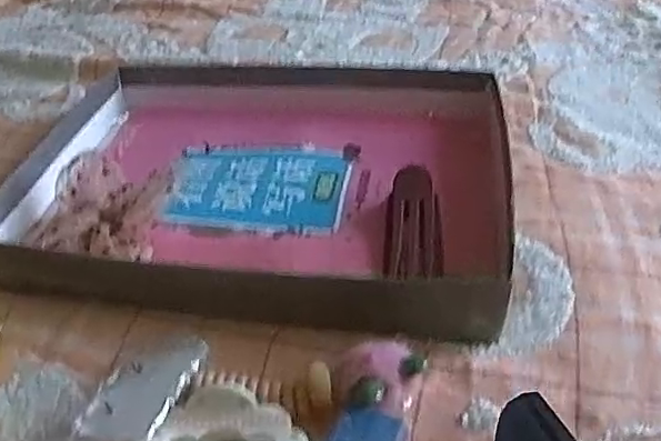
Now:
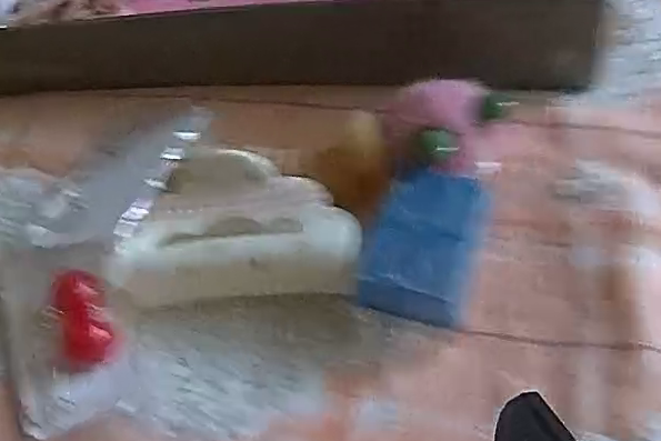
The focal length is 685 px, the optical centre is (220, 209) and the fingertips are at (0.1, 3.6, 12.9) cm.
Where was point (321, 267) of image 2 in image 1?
out of view
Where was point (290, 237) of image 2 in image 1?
out of view
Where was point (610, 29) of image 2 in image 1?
[521, 289]
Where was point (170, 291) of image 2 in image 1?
out of view
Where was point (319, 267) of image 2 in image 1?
out of view
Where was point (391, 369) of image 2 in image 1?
out of view
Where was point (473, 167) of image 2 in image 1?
[398, 407]
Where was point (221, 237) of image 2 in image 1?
out of view
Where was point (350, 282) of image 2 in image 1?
out of view
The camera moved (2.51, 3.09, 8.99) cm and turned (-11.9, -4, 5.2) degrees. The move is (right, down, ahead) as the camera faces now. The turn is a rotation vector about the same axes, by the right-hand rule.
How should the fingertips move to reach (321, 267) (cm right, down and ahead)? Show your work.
Same point in image 1: out of view, so can't triangulate
Estimated depth ≈ 19.1 cm
Right of the camera = (x − centre x) × depth ÷ focal length = (321 − 220) × 19.1 ÷ 685 = 2.8 cm
Down from the camera = (y − centre y) × depth ÷ focal length = (267 − 209) × 19.1 ÷ 685 = 1.6 cm
Offset = (right, down, depth) − fingertips = (2.8, 1.6, 19.1) − (0.1, 3.6, 12.9) = (2.7, -2.0, 6.2) cm
Would closing now pinch that exact spot? no
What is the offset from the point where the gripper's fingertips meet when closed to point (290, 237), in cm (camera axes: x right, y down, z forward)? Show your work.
Same point in image 1: out of view, so can't triangulate
Estimated depth ≈ 19.5 cm
Right of the camera = (x − centre x) × depth ÷ focal length = (290 − 220) × 19.5 ÷ 685 = 2.0 cm
Down from the camera = (y − centre y) × depth ÷ focal length = (237 − 209) × 19.5 ÷ 685 = 0.8 cm
Offset = (right, down, depth) − fingertips = (2.0, 0.8, 19.5) − (0.1, 3.6, 12.9) = (1.9, -2.8, 6.6) cm
Would closing now pinch that exact spot? no
